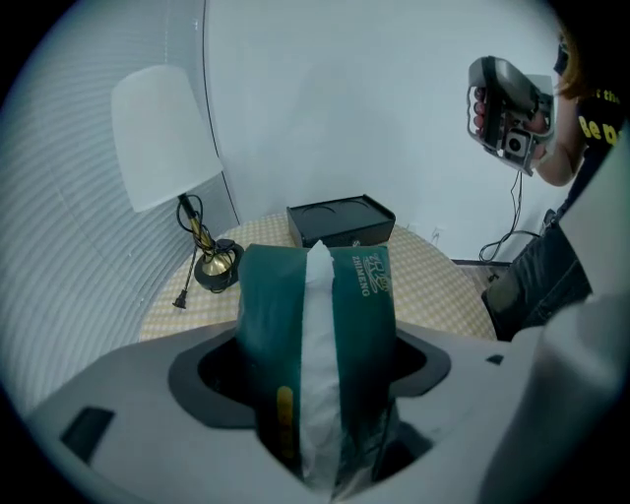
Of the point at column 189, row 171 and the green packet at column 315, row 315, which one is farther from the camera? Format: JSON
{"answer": "point at column 189, row 171"}
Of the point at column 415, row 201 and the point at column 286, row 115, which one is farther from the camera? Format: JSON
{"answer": "point at column 415, row 201"}
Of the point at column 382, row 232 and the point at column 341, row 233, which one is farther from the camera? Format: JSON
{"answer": "point at column 382, row 232"}
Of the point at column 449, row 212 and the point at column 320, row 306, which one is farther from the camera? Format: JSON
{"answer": "point at column 449, row 212"}
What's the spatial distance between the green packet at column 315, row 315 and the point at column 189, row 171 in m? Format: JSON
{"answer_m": 0.219}
